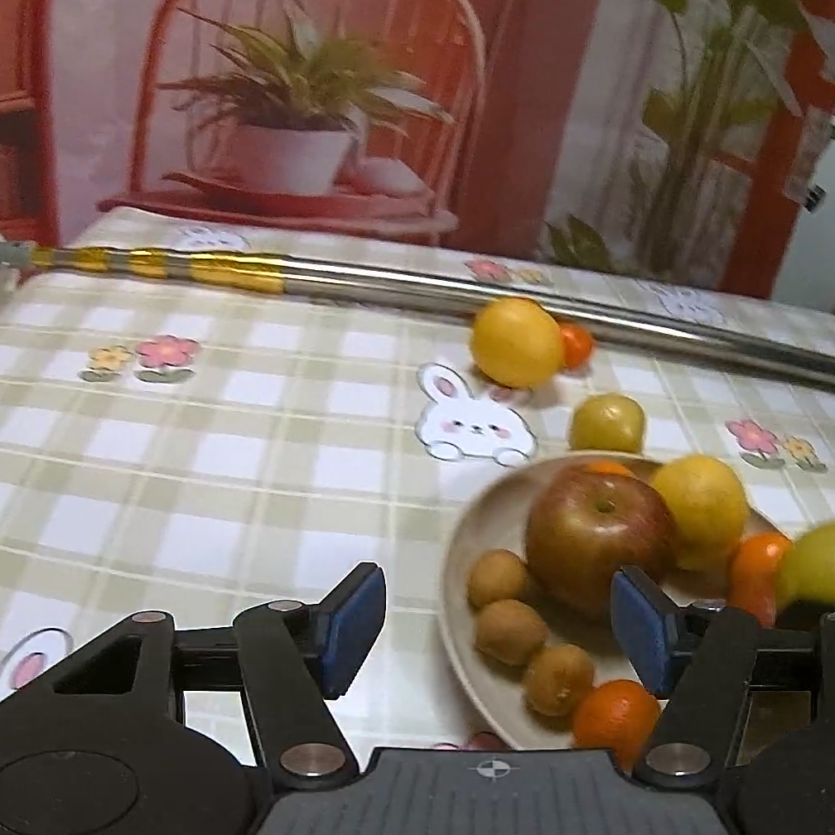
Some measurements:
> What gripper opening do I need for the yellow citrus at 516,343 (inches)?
The yellow citrus at 516,343: about 2.3 in.
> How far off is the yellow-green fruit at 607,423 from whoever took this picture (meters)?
Around 0.340 m.
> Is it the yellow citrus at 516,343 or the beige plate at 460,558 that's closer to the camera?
Should be the beige plate.
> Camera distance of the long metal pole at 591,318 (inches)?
The depth is 18.6 in.
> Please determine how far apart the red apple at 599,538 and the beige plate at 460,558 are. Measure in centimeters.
Roughly 6.4 cm in a straight line.
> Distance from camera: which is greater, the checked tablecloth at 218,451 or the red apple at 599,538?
the checked tablecloth
